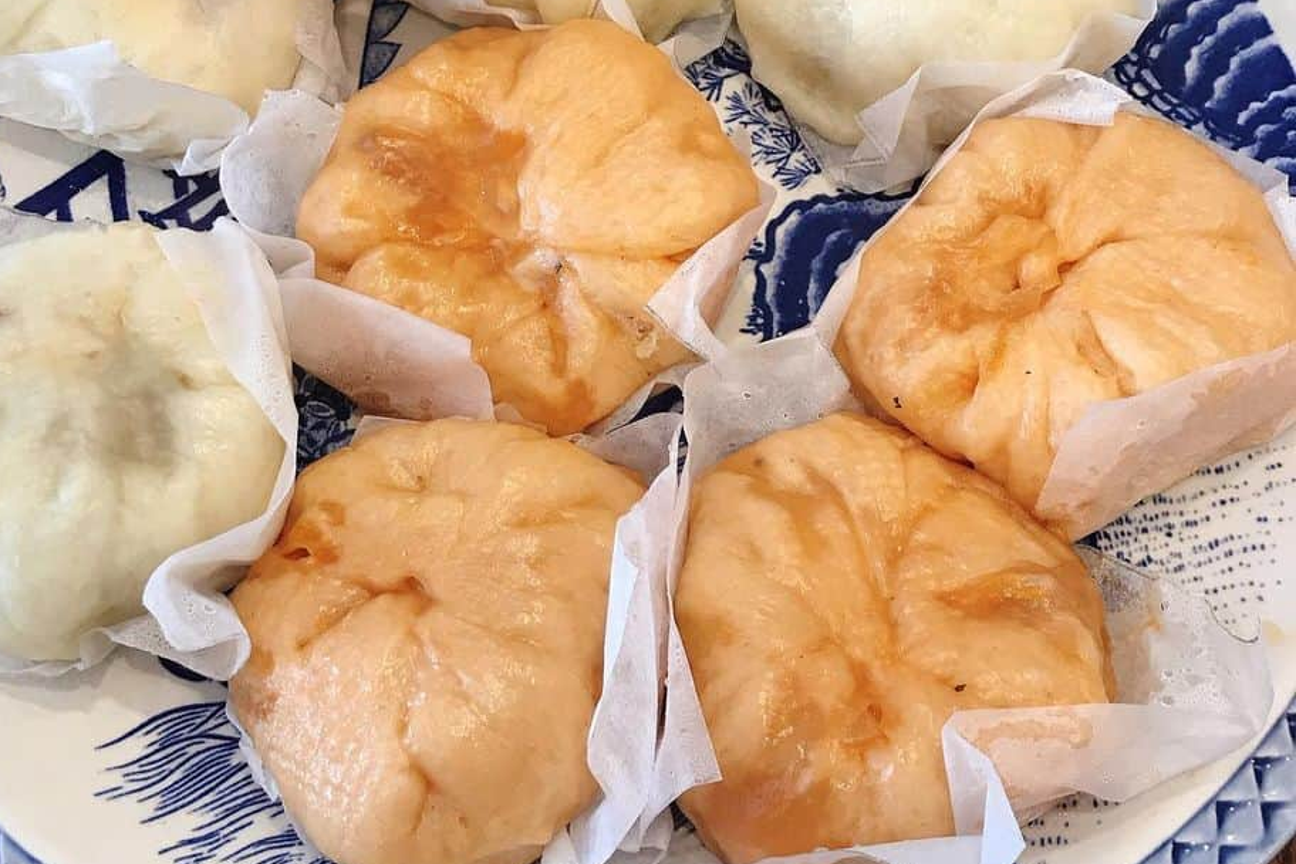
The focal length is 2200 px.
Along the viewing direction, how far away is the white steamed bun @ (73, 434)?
15.6 inches
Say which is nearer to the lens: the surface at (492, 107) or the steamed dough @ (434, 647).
the steamed dough @ (434, 647)
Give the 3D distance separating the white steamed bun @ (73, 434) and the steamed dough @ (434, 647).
3.0 inches
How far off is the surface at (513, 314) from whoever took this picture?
16.7 inches
